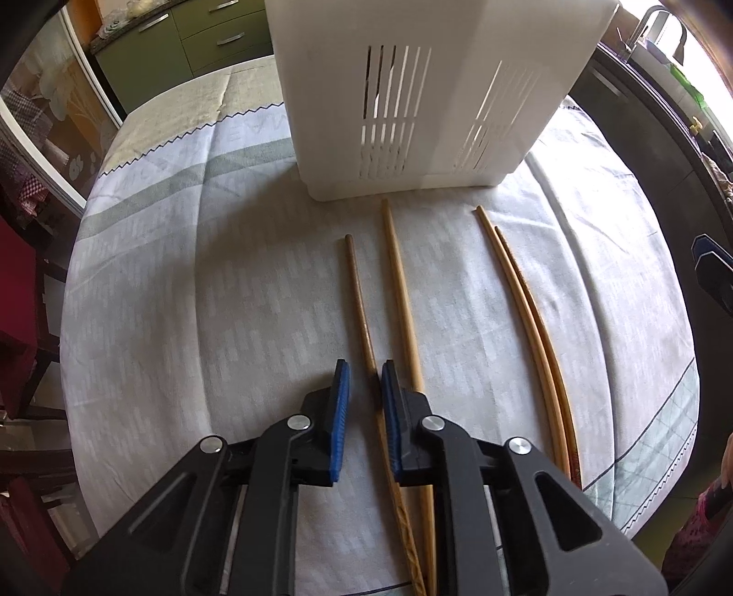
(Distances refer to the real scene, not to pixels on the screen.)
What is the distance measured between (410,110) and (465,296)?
95mm

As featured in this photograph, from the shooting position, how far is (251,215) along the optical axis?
15.0 cm

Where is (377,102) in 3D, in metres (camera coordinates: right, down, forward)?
(0.005, -0.079, 0.092)

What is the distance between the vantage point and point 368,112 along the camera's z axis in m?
0.10

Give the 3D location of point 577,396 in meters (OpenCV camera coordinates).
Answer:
(0.129, 0.058, 0.127)

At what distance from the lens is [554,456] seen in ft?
0.38

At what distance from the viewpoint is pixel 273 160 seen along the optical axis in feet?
0.54

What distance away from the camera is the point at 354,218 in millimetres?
152

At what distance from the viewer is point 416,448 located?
0.232ft

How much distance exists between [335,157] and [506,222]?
4.38 inches

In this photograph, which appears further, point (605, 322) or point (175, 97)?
point (175, 97)

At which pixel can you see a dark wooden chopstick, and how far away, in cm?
[360, 302], 13.7 cm

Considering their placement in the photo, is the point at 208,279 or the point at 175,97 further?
the point at 175,97

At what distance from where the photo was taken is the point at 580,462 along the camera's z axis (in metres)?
0.11

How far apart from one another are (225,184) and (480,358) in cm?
18.5

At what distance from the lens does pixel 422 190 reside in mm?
160

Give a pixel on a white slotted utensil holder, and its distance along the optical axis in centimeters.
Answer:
(425,92), 8.8 centimeters

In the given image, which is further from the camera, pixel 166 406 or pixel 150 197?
pixel 150 197

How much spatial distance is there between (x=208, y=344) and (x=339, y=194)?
4.22 inches
